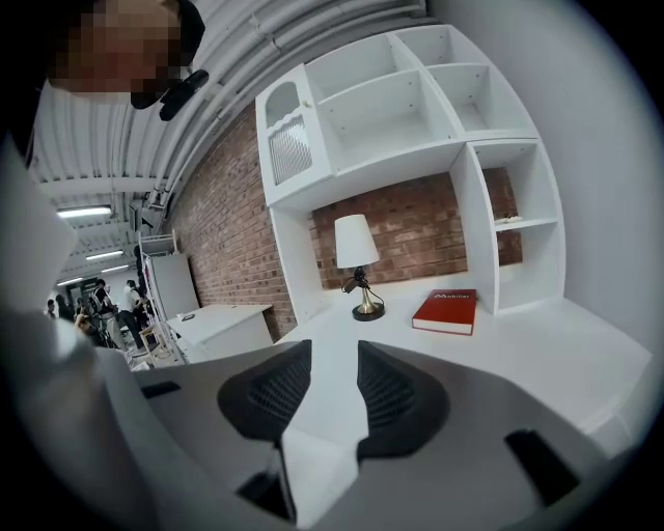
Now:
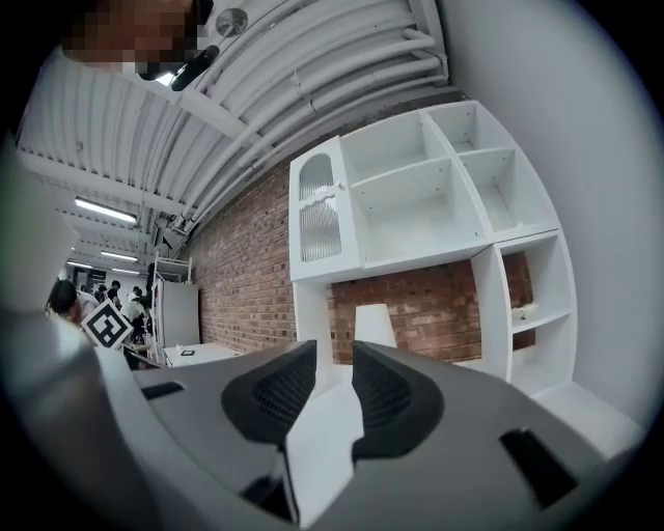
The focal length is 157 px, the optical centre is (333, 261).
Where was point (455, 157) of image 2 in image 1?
[423, 69]
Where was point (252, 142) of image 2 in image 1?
[214, 93]
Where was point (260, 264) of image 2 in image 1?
[241, 212]
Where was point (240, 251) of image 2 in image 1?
[218, 205]
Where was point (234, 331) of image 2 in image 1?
[229, 286]
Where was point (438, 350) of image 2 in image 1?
[423, 265]
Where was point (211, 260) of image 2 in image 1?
[192, 225]
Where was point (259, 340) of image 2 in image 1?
[253, 287]
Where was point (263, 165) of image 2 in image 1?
[229, 114]
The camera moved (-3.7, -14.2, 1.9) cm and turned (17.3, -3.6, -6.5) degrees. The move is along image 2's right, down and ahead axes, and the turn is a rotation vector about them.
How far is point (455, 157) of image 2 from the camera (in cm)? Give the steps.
Same point in image 1: (423, 69)
Lens distortion: too large to triangulate
Depth ≈ 41.4 cm
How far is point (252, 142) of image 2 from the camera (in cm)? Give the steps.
Same point in image 1: (214, 93)
Lens distortion: too large to triangulate
Depth ≈ 130.9 cm
